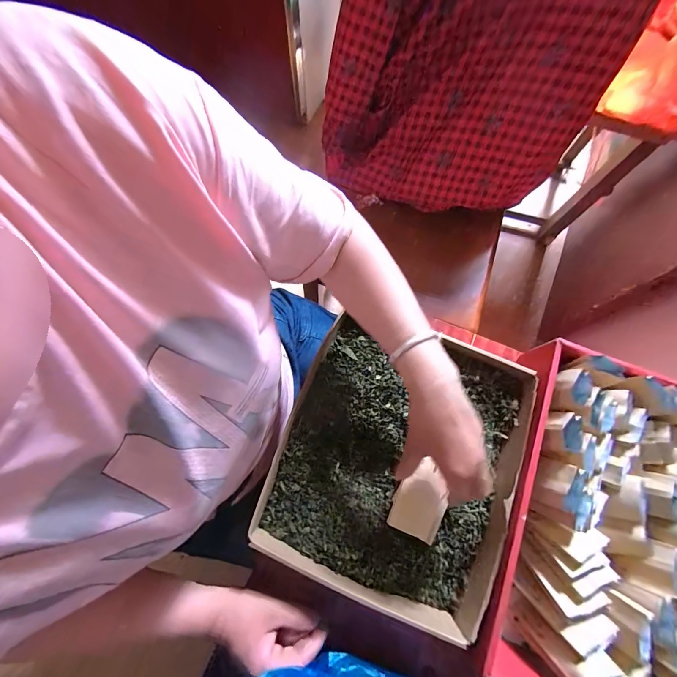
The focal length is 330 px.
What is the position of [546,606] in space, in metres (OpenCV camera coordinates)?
(0.243, 0.313, 0.386)

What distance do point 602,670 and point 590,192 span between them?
1.231m

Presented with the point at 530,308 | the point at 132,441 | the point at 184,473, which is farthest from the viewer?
the point at 530,308

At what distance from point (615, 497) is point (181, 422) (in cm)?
49.7

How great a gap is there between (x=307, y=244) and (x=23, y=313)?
203 mm

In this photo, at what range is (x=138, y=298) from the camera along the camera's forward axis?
0.200 m

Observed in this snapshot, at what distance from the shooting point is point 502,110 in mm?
620

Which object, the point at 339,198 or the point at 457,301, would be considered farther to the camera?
the point at 457,301

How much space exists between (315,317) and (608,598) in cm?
54.6

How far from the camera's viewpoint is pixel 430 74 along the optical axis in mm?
639

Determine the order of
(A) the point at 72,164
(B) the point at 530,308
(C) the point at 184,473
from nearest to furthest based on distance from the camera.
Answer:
(A) the point at 72,164 → (C) the point at 184,473 → (B) the point at 530,308

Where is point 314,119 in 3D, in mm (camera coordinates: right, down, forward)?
(-98, -884, 1332)

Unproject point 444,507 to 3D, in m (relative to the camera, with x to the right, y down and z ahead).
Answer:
(0.130, 0.207, 0.404)

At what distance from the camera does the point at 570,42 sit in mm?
545

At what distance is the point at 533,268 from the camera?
126.3 cm

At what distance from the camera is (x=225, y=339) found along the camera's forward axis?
0.859 ft

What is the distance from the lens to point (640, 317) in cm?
133.5

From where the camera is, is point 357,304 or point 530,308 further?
point 530,308

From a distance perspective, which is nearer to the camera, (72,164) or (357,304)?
(72,164)

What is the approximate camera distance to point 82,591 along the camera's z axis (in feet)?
0.799

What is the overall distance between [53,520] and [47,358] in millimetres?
106

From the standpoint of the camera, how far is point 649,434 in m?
0.415

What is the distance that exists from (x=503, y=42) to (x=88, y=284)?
744 mm
